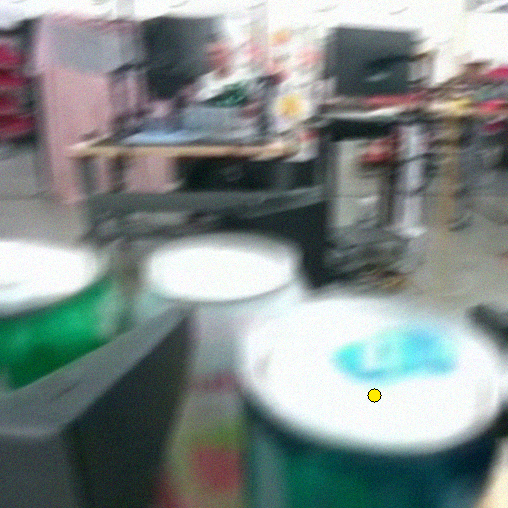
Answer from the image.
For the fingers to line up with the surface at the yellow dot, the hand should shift 0.1 inches to the right.
